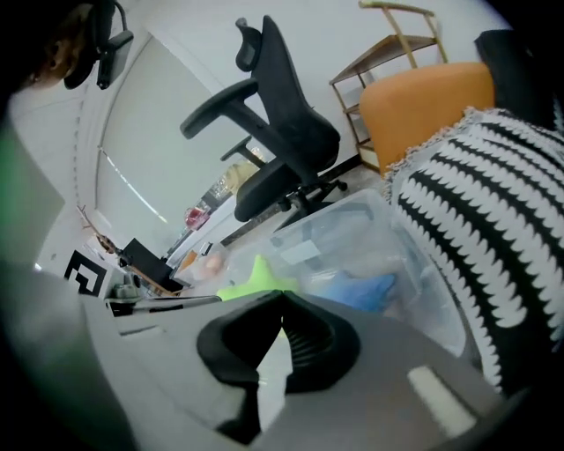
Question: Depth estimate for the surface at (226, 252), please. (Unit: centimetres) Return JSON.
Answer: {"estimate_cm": 127.7}

